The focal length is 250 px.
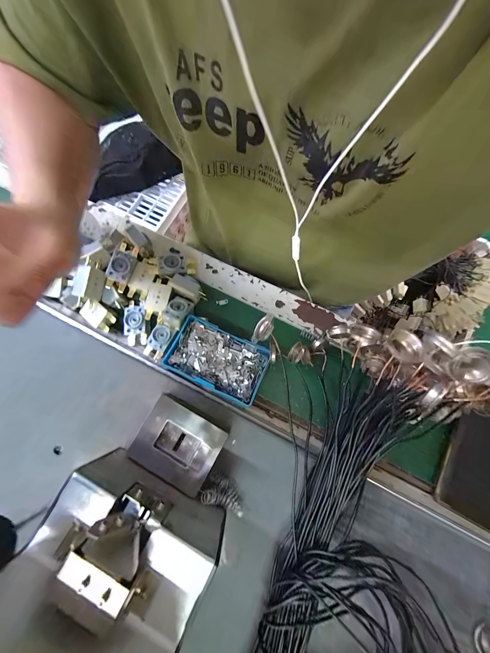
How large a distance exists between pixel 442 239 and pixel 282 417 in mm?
236

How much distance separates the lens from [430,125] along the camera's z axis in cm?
15.4

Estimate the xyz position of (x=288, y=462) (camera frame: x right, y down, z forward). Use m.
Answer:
(0.045, 0.141, 0.258)

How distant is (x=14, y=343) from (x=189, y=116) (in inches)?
11.75

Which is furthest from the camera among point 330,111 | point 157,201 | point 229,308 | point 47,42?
point 157,201

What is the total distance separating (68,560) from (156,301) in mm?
241

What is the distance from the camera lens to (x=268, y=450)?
0.266m

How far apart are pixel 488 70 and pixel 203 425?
309mm

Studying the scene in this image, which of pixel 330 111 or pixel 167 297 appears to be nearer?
pixel 330 111

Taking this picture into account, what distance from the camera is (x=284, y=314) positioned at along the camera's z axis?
333 mm

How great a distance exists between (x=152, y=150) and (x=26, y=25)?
39.2 centimetres

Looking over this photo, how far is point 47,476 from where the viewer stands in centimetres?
25.7

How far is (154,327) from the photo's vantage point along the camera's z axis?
31.7 centimetres

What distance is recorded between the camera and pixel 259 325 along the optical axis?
0.274 meters

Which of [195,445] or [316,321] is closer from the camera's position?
[195,445]

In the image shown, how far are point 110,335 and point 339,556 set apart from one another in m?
0.333

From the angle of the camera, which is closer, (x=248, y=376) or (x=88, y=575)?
(x=88, y=575)

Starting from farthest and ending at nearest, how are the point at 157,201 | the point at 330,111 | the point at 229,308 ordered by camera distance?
the point at 157,201 → the point at 229,308 → the point at 330,111

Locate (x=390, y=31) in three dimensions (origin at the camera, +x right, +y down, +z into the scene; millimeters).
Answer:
(75, -152, 128)

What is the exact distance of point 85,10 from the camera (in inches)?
7.34

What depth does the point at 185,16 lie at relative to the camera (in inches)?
6.46

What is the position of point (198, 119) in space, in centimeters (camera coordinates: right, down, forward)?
(-4.0, -17.9, 21.5)

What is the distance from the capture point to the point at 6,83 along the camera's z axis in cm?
23.1
